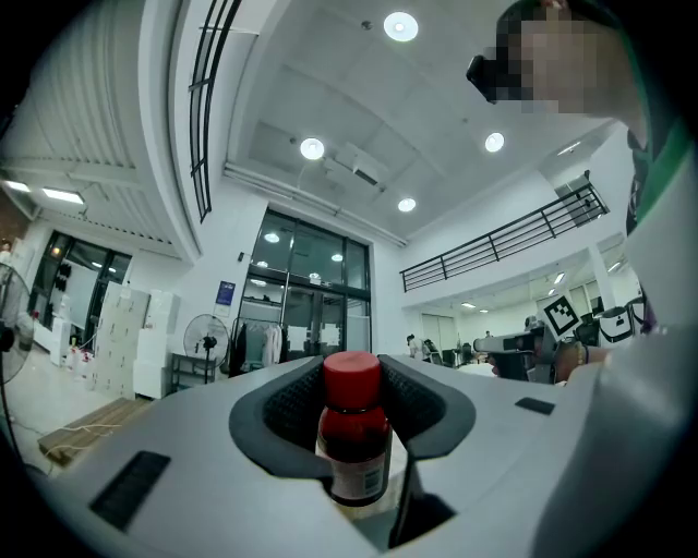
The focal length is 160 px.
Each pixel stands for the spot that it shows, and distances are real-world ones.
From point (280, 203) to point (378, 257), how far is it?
3592 mm

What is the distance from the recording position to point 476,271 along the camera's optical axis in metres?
3.873

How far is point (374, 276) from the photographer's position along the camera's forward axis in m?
5.368

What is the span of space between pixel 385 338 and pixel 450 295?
2335mm

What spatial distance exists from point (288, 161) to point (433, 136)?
4.157m

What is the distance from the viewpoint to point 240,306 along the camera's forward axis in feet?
10.085

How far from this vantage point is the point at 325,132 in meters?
3.494

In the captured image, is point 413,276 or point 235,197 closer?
point 235,197

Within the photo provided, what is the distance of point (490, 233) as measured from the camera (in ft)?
11.748

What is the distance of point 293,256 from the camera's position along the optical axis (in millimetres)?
4327

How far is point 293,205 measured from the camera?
432.7cm

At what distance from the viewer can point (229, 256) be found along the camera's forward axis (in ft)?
9.942

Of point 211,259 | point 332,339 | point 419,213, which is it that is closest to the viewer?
point 211,259

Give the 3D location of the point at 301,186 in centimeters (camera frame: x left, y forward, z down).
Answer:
(143.3, 459.4, -279.6)

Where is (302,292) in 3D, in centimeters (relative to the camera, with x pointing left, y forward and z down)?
(117.4, 414.5, 38.5)

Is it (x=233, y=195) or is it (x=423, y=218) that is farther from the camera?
(x=423, y=218)

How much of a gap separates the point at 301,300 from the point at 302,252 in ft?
4.517

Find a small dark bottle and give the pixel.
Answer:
(353, 437)
